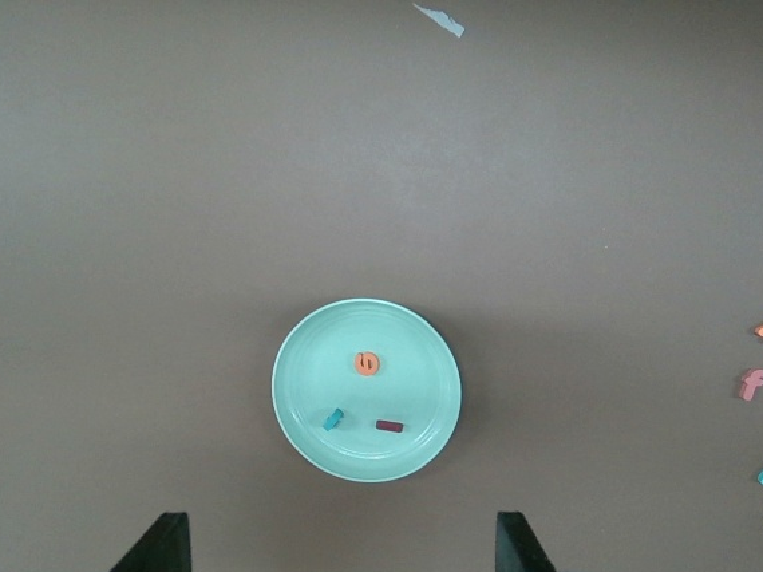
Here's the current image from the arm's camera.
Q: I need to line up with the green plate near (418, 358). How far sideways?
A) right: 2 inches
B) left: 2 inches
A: A
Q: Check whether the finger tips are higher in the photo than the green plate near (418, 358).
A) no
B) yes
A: A
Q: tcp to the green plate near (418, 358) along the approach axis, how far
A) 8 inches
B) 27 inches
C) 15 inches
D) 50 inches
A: C
